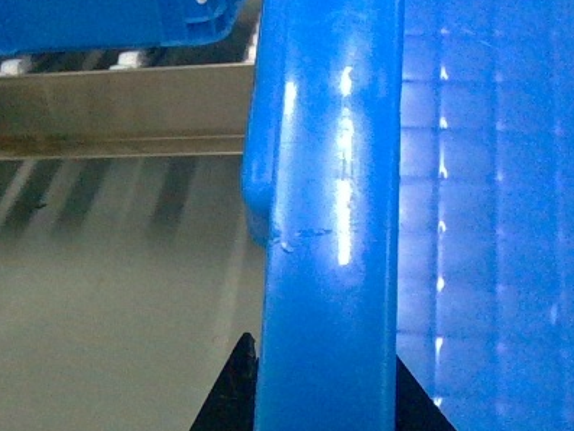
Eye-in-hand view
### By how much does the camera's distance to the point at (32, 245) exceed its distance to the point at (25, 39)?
0.334 m

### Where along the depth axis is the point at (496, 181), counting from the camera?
0.227 m

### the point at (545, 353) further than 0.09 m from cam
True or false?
true

